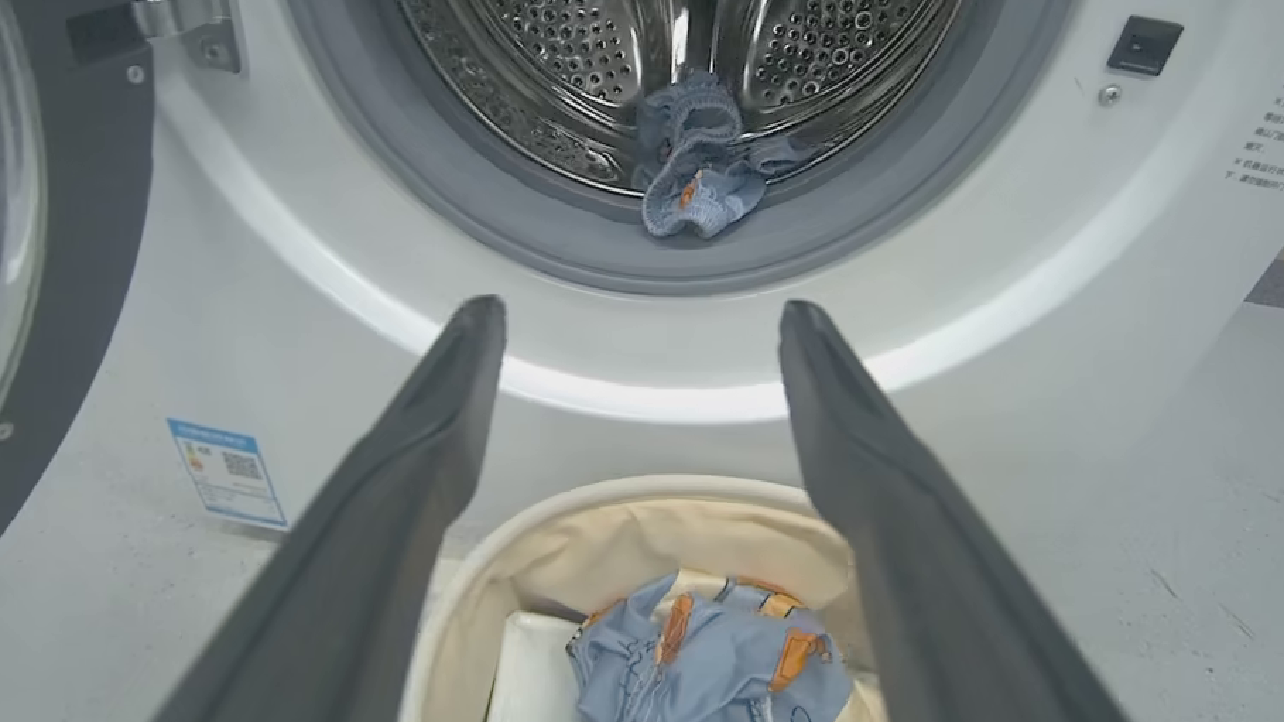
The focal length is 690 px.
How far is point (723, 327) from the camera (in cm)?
41.3
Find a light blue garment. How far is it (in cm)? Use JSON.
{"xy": [688, 714], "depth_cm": 36.0}
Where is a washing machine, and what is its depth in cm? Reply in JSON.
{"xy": [230, 17], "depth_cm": 33.3}
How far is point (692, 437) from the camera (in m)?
0.44
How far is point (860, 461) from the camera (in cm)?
7.9
